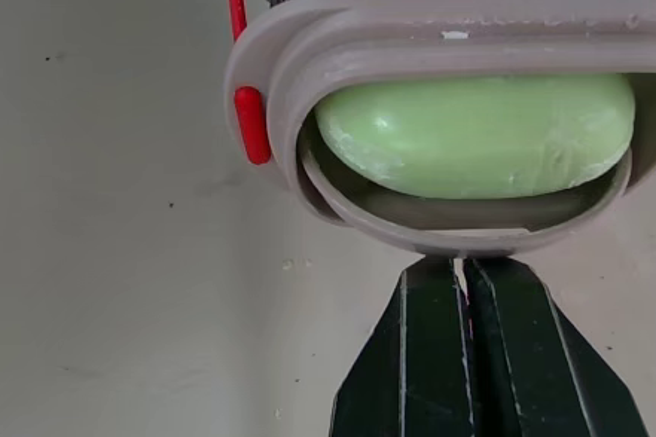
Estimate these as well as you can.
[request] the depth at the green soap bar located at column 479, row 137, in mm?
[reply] 72 millimetres
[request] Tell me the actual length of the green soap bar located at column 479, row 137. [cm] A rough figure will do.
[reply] 4 centimetres
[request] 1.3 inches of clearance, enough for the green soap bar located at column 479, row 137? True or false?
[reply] True
